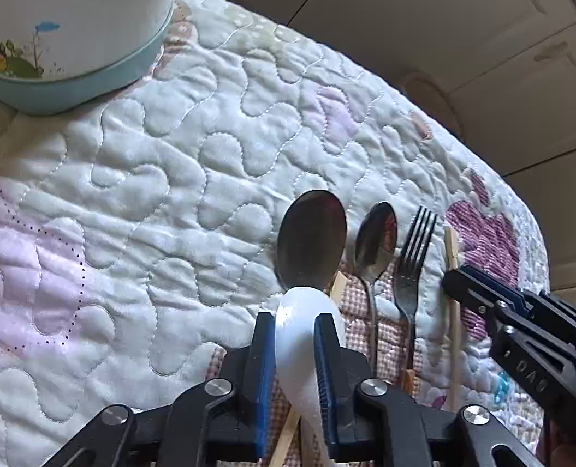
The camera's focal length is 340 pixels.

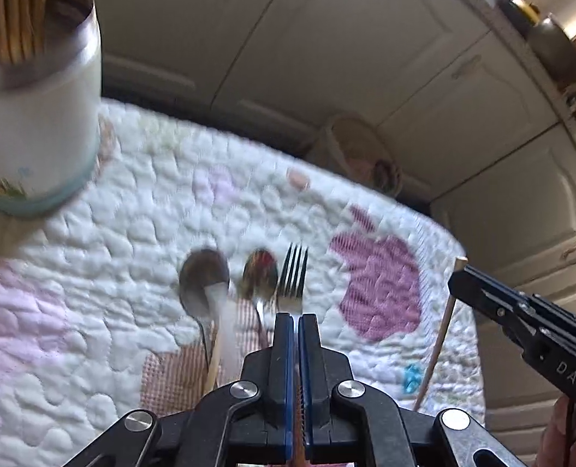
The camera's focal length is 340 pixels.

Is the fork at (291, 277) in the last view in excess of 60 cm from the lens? no
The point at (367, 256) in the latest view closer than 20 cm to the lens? no
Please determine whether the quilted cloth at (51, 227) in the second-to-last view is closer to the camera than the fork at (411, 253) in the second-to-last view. yes
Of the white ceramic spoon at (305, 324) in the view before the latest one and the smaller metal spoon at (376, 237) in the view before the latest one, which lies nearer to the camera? Pretty sure it's the white ceramic spoon.
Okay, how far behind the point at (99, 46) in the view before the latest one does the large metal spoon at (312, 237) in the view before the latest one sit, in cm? 5.1 cm farther.
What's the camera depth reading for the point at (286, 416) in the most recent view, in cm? I'd estimate 7.1 cm.
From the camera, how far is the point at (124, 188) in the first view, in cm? Estimated at 12.5 cm.
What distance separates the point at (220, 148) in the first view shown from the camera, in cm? Looks like 15.0 cm.
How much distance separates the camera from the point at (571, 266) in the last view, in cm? Around 72.2 cm.
